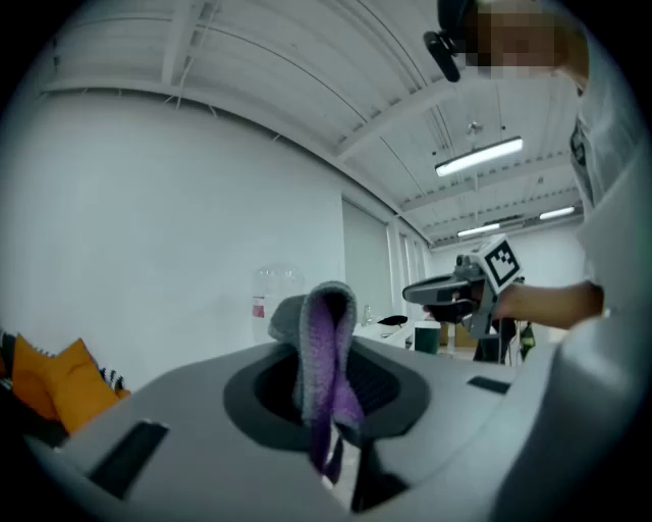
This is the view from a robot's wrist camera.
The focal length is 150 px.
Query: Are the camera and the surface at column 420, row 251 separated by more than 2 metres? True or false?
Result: true
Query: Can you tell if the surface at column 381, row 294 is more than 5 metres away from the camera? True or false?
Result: false
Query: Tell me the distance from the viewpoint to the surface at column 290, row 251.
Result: 1.24 metres
